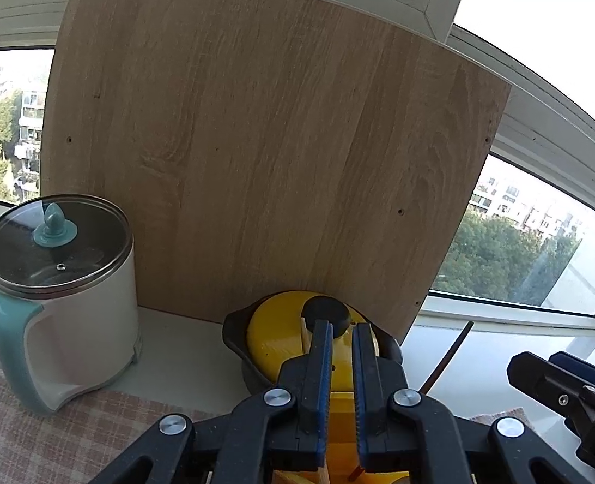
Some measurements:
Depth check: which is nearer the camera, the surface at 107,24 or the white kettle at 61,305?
The white kettle at 61,305
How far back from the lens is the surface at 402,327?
0.472 m
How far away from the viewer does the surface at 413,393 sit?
0.076 m
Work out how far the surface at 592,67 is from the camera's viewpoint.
0.378 m
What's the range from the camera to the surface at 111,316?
0.278 m
